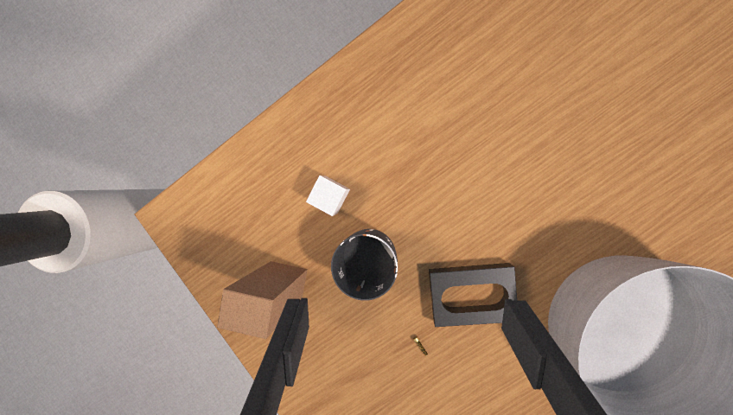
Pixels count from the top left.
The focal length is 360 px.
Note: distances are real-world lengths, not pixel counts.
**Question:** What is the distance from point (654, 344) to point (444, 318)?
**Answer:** 20.7 centimeters

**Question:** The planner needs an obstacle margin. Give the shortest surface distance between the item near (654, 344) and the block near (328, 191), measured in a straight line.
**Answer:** 22.8 centimeters

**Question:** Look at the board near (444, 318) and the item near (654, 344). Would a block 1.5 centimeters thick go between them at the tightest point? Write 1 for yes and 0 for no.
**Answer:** 1

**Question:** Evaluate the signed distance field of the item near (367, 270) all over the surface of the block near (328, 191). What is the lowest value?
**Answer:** 2.6 centimeters

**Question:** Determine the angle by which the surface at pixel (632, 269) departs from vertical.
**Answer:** 3°

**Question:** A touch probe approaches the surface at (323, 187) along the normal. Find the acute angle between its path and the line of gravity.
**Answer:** 0°

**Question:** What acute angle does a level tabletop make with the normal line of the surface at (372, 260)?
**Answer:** 90°

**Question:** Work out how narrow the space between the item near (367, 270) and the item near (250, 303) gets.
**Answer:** 3.8 centimeters

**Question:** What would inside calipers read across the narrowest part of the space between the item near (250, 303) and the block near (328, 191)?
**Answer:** 6.8 centimeters

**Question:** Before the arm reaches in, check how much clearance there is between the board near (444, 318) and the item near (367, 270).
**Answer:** 3.4 centimeters

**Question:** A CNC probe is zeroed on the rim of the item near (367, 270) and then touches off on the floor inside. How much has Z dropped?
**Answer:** 5.5 centimeters

